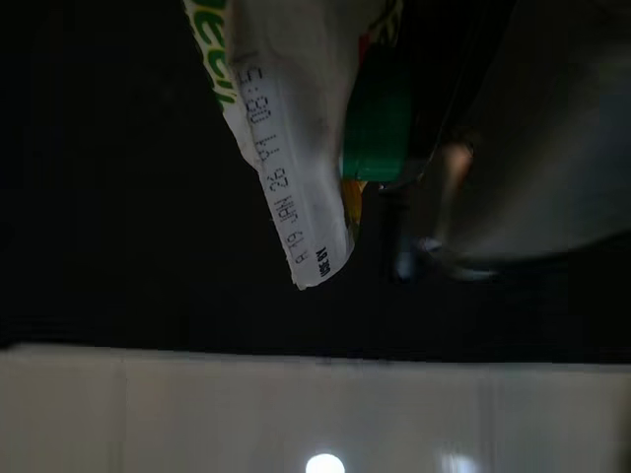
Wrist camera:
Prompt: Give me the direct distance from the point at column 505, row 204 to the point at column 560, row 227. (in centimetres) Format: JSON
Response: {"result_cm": 2.4}

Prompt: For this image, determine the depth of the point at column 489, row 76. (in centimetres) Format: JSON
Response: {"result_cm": 14.9}

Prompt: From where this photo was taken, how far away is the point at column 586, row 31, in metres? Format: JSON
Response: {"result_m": 0.117}

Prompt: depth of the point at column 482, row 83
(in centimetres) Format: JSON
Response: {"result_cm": 15.1}

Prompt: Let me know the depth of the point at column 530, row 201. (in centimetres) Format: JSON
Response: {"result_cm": 15.9}

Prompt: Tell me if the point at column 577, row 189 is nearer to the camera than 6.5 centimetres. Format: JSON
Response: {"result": false}

